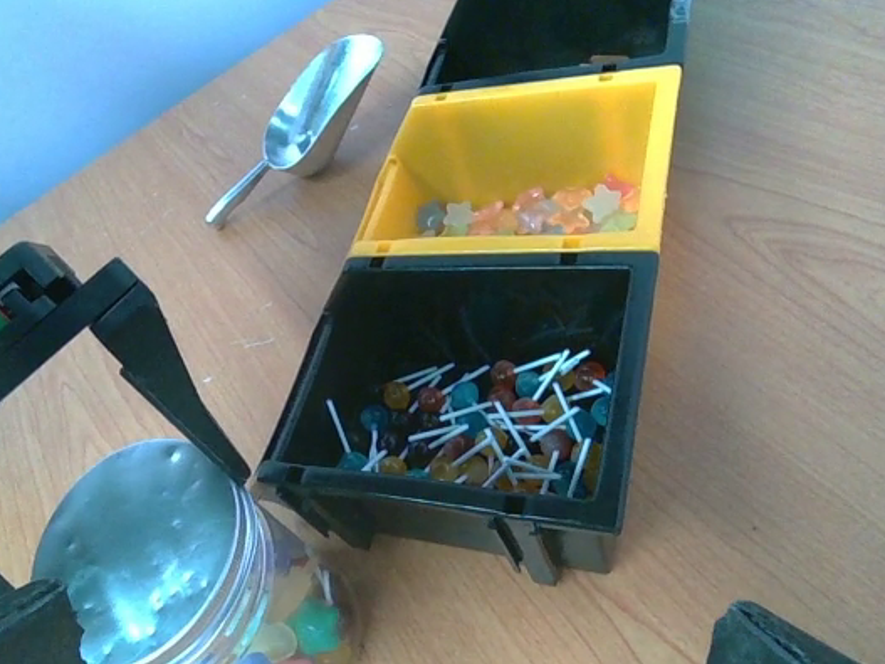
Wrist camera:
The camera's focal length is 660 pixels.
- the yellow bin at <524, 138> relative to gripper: 6.7cm to the right, 4.3cm up and 32.0cm forward
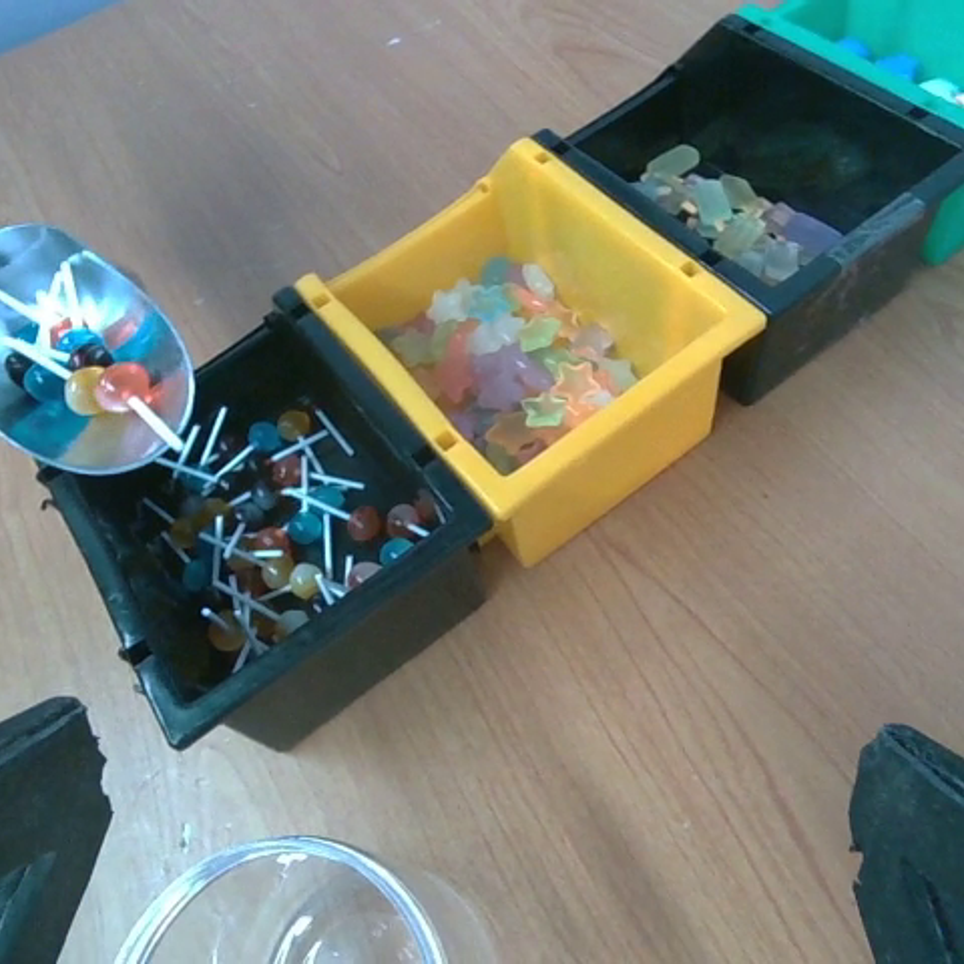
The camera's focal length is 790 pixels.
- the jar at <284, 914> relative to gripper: 7.1cm to the left, 18.6cm down and 11.0cm forward
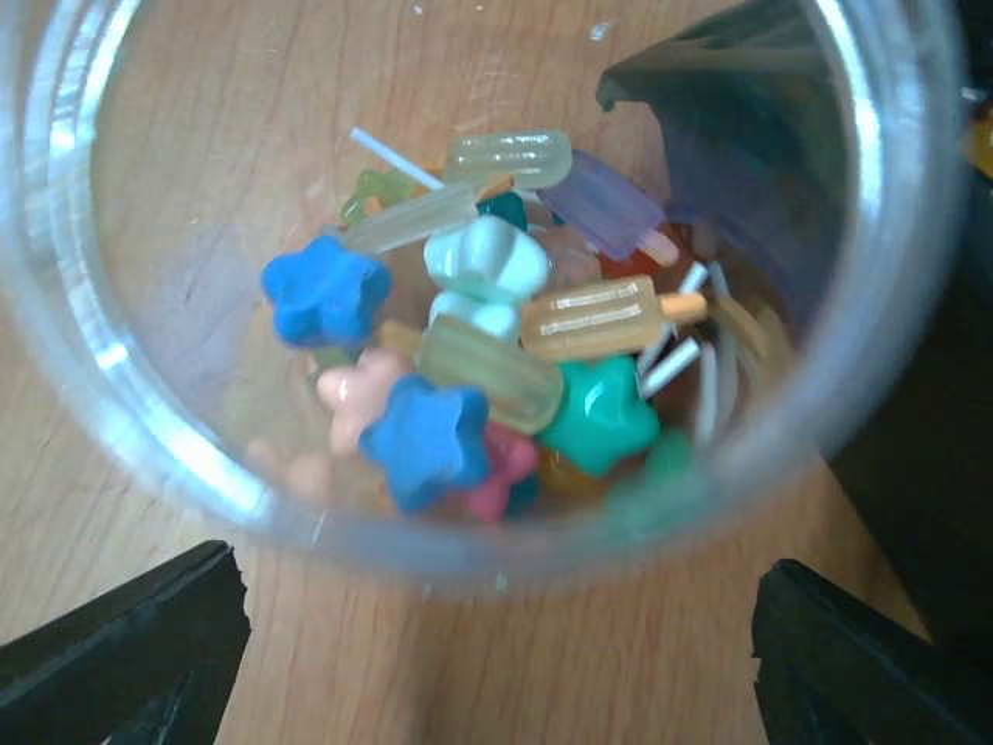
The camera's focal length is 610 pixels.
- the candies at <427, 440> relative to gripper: 1.3cm to the left, 1.8cm up and 1.4cm forward
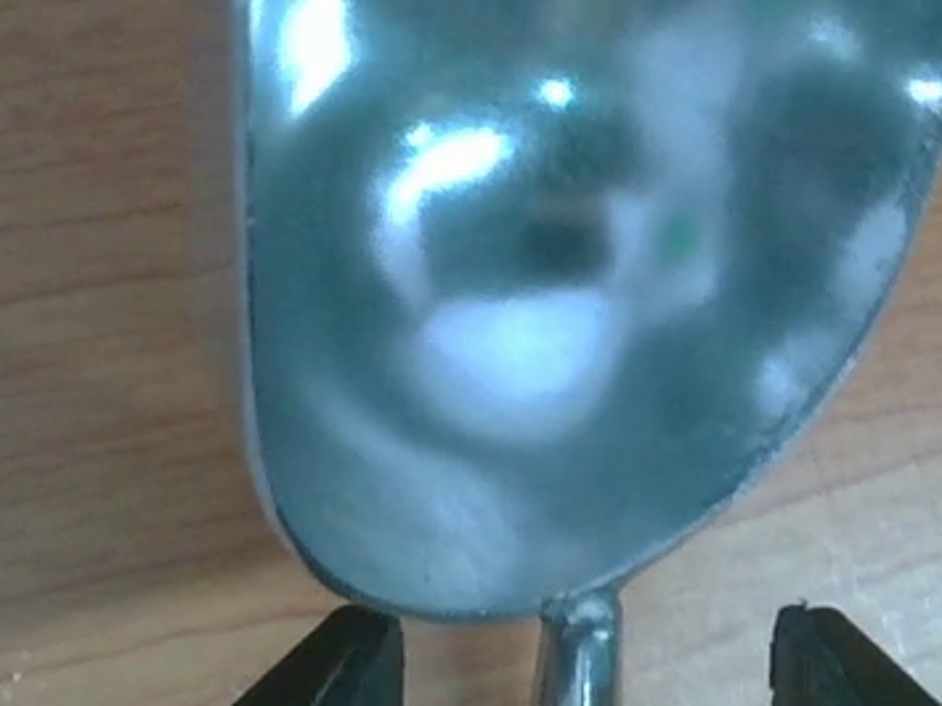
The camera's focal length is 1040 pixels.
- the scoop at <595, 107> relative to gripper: 0.0cm to the right, 4.4cm up and 3.4cm forward
